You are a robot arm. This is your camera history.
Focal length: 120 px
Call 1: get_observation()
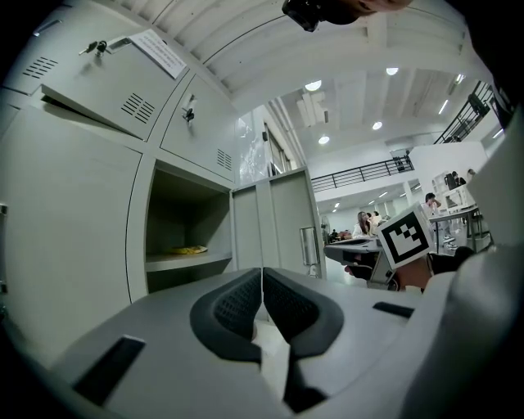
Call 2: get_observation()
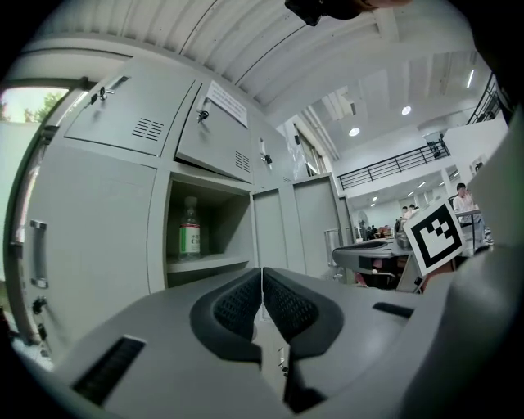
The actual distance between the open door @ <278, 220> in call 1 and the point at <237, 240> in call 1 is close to 0.5 ft.
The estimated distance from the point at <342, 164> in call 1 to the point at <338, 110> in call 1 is 9.7 ft.
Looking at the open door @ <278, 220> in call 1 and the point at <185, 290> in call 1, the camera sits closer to the point at <185, 290> in call 1.
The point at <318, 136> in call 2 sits 15.7 ft from the camera.
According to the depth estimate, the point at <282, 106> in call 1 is 11.5 ft from the camera.
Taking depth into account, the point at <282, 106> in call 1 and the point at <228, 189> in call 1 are 15.3 ft apart.
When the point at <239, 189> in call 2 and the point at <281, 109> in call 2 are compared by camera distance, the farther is the point at <281, 109> in call 2.
